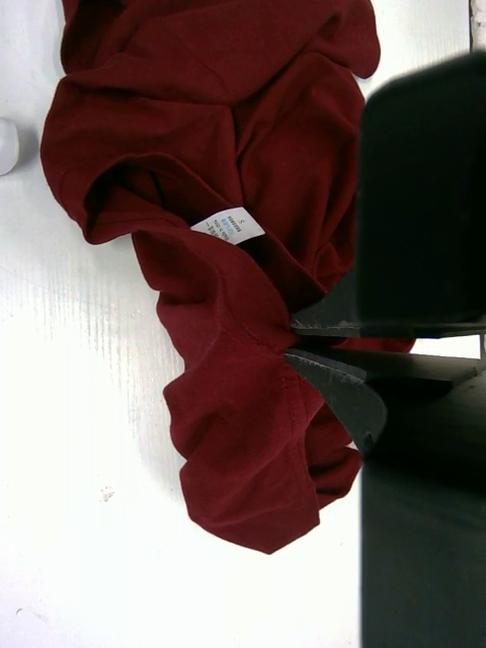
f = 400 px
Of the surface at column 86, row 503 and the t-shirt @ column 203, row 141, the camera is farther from the surface at column 86, row 503.
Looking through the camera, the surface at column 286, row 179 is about twenty-six centimetres away.
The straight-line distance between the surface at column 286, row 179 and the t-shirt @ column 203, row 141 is six centimetres.
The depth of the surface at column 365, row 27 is twenty-eight centimetres.
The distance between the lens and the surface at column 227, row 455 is twenty-three centimetres.
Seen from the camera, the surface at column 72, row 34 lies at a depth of twenty-six centimetres.
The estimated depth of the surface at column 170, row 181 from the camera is twenty-five centimetres.
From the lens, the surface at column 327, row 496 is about twenty-nine centimetres away.
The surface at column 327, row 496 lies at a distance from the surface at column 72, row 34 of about thirty-six centimetres.
